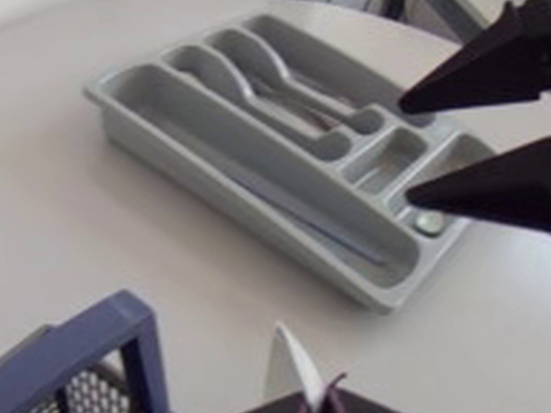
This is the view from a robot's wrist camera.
Which sits in front relative to the camera, the spot at <84, 248> or the spot at <449, 130>?
Answer: spot at <84, 248>
Estimate, in the real 3D scene, the distance from the spot at <363, 70> to the spot at <225, 400>. [centimetres]
Answer: 43.3
How far is the spot at <357, 70> from me, looking through this camera? [centimetres]
Answer: 73.6
How far does the camera sit from the spot at <486, 130>? [centimetres]
Answer: 77.2
Which has the larger depth value, the spot at <90, 70> or the spot at <225, 400>?
Answer: spot at <90, 70>
Estimate depth: the spot at <363, 70>. [centimetres]
Answer: 73.2
Find the distance between the spot at <486, 130> and the spot at <90, 70>. [centimetres]
Answer: 48.3
